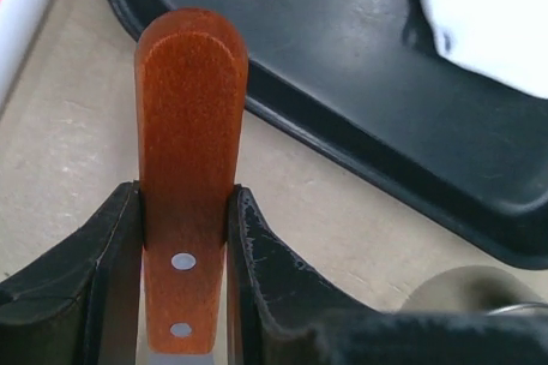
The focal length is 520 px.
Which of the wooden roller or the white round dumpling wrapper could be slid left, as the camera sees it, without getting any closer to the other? the wooden roller
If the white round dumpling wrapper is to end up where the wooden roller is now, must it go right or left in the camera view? left
